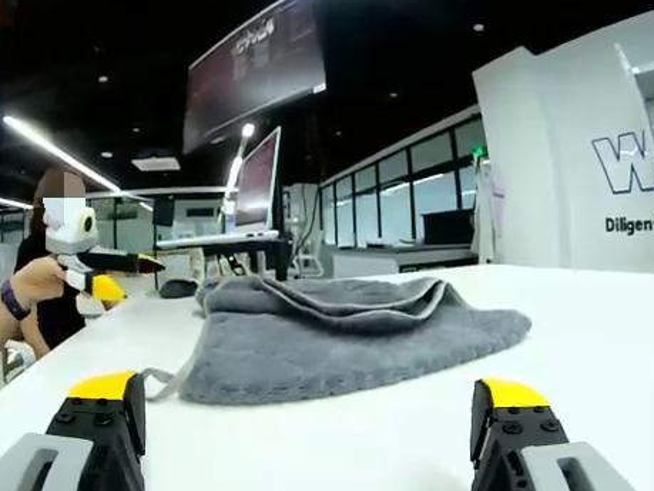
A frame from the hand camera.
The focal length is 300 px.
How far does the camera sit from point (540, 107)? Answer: 76.2in
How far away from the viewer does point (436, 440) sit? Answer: 5.2in
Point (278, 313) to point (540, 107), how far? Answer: 110.7in
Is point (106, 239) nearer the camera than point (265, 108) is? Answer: no
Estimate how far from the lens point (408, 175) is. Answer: 187.7in
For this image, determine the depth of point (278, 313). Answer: 14.7in
